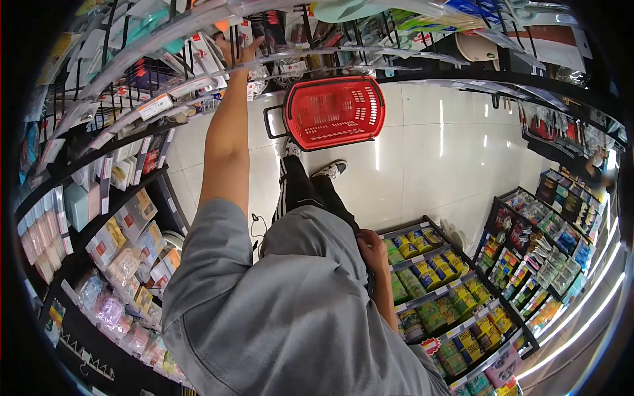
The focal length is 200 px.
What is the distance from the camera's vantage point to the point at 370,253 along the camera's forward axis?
51.5 cm

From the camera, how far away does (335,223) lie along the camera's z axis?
51.6cm

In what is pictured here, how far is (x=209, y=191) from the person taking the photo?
229mm

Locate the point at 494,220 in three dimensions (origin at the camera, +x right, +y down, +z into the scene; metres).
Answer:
(2.071, 0.261, 1.816)

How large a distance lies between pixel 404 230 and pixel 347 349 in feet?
5.129

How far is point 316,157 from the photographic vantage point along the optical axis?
52.22 inches

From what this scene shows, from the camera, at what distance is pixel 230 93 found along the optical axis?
313 millimetres

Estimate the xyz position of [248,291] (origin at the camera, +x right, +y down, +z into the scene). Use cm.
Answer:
(-6.7, 8.1, 15.6)

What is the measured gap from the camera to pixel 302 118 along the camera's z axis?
1.122m

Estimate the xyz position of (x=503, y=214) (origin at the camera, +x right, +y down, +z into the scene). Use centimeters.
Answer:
(199.2, 17.8, 159.0)

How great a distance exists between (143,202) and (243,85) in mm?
1031

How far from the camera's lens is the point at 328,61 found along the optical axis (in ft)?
2.878

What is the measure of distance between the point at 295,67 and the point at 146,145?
801 mm

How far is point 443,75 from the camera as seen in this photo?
0.527 m

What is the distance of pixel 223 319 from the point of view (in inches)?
4.70

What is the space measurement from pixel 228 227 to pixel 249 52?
15.82 inches
